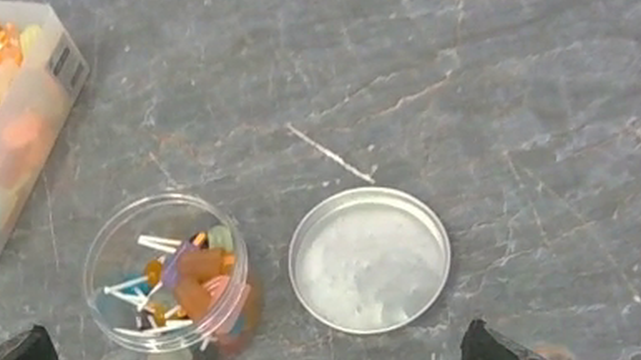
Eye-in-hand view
Q: What's the range from the camera to the round silver metal lid? Report lengths in centimeters.
A: 39.1 centimetres from the camera.
Q: Let's figure out how wide the round silver metal lid is. Report lengths in centimeters.
A: Around 8.7 centimetres across.
